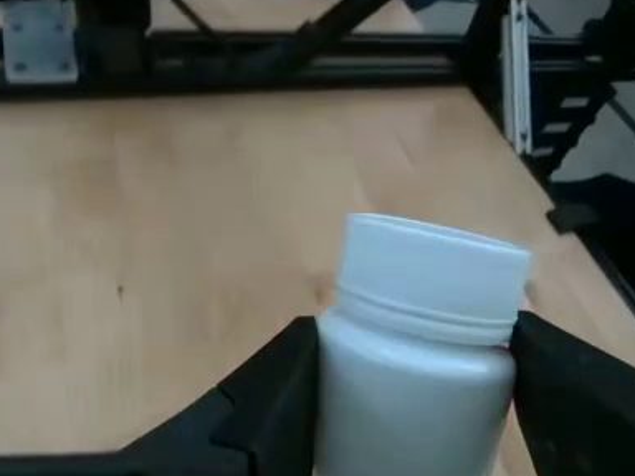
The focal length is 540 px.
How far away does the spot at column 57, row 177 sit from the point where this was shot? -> 39.7 cm
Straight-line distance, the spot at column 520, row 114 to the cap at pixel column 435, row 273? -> 50.2 cm
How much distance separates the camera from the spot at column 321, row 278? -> 38.7 cm
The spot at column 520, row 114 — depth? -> 53.1 cm
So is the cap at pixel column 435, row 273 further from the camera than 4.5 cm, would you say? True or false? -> true
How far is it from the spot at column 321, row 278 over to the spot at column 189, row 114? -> 19.0 cm
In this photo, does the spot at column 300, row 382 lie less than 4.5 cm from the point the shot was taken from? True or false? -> false
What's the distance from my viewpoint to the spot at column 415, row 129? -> 51.6 cm
